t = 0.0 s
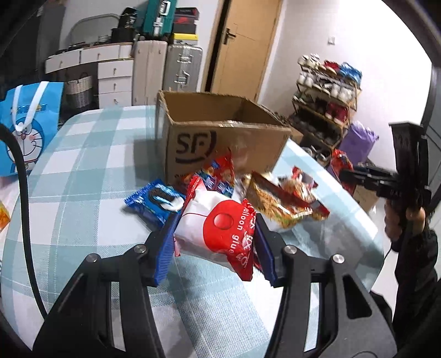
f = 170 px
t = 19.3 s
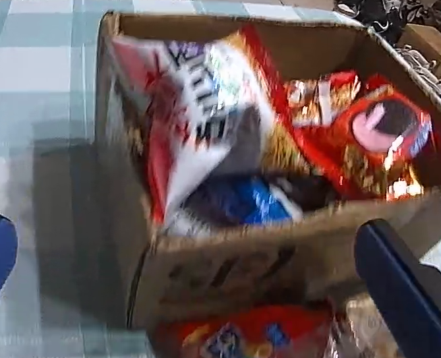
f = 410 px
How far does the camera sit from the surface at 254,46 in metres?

0.220m

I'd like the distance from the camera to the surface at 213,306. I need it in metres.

0.239m

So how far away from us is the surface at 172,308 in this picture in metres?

0.228m

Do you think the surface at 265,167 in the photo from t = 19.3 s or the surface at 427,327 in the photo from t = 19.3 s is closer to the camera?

The surface at 427,327 in the photo from t = 19.3 s

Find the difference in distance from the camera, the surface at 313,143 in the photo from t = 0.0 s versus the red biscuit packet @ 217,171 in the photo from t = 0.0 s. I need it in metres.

1.568m

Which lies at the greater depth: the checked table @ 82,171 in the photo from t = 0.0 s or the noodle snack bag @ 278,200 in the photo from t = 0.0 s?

The checked table

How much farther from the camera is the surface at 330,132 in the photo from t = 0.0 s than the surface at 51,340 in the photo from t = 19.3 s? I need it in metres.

1.429m

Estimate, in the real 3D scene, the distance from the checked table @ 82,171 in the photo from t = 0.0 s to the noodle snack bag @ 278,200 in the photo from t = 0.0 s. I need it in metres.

0.380m

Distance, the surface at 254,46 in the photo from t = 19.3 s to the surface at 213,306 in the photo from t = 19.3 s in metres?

0.155m

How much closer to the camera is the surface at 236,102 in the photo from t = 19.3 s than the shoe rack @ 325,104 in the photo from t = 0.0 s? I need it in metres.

1.425m

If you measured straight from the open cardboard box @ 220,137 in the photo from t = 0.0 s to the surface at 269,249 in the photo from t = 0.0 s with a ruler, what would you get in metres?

0.225m

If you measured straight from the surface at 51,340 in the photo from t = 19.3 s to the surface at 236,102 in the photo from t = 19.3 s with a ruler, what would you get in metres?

0.194m

